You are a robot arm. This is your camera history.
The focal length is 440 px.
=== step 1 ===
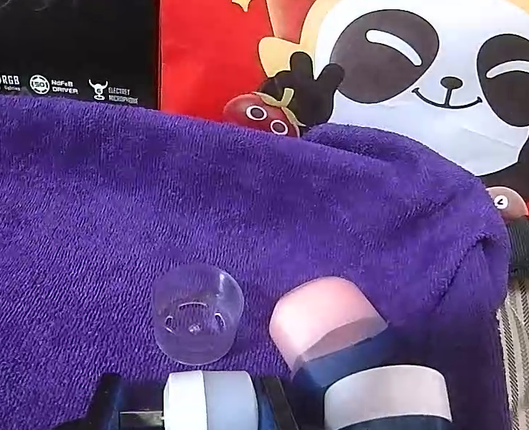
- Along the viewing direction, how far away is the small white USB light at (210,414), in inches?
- 3.8 inches
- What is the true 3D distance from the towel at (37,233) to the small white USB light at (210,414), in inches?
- 3.9 inches
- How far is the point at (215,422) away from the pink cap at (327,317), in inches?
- 1.9 inches
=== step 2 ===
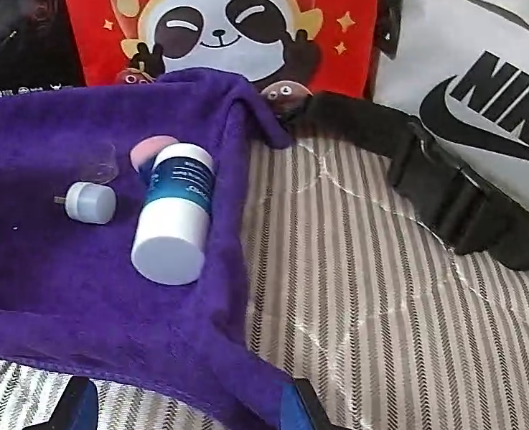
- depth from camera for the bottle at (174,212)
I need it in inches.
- 8.0 inches
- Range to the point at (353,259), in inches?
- 9.4 inches
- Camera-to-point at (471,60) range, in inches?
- 9.9 inches
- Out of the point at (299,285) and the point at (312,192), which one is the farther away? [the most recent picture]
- the point at (312,192)
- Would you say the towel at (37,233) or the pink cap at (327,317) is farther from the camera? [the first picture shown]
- the towel
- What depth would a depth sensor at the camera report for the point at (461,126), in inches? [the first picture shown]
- 6.5 inches
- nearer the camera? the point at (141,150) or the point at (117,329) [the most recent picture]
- the point at (117,329)
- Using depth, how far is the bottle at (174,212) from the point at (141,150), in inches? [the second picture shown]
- 3.3 inches
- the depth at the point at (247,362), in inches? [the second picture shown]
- 6.0 inches
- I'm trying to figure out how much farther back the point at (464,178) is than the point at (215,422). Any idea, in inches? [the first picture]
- 2.2 inches
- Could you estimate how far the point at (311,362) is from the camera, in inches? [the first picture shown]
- 4.7 inches
